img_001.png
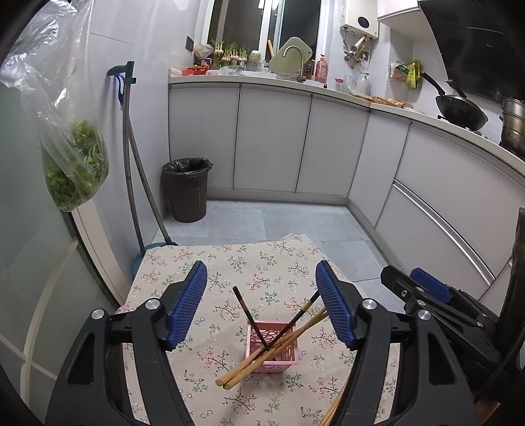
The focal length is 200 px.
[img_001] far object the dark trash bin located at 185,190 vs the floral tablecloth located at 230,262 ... The dark trash bin.
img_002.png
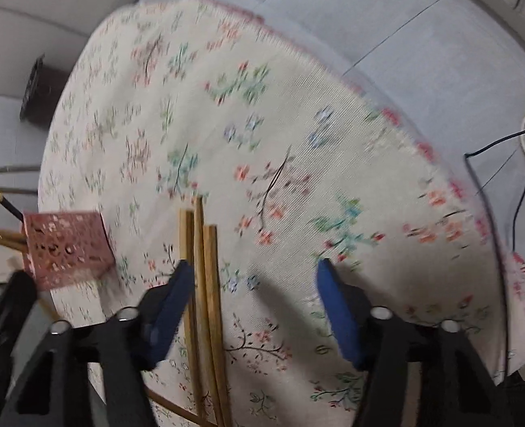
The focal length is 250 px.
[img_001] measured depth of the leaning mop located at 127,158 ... 19.2 inches.
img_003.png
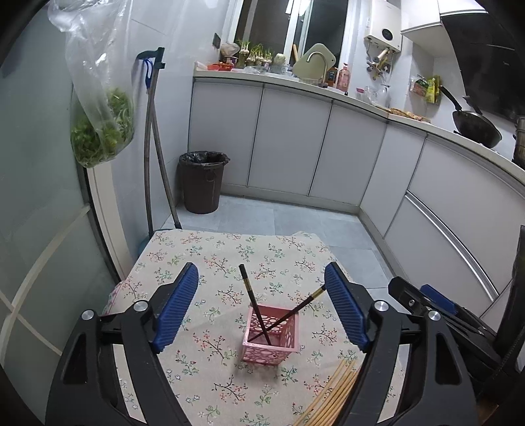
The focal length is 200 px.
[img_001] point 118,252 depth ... 22.7 inches.
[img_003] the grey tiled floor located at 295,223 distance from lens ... 47.2 inches.
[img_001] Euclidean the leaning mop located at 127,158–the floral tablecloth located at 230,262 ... 17.0 inches.
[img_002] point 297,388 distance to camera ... 5.8 inches.
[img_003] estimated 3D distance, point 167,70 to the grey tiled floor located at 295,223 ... 41.7 inches.
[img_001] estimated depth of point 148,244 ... 33.9 inches.
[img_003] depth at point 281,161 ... 47.3 inches.
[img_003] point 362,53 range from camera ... 46.4 inches.
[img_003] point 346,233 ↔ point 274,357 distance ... 41.9 inches.
